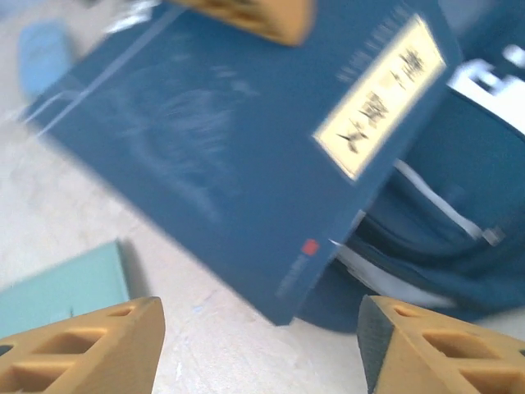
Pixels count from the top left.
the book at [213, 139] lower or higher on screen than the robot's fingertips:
Higher
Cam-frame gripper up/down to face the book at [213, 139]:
Up
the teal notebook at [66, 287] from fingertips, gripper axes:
6.2 in left, 4.3 in down and 4.9 in forward
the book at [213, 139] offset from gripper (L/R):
0.8 in left
